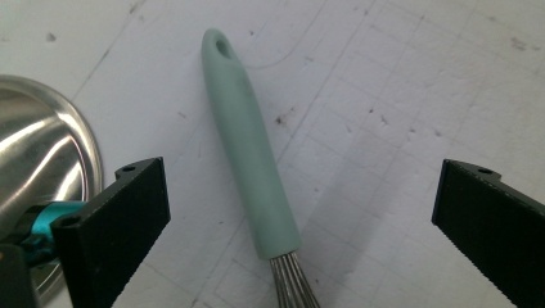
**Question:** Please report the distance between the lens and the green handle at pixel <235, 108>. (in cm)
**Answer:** 14.0 cm.

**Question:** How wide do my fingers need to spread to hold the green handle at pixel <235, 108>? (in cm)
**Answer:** 2.2 cm.

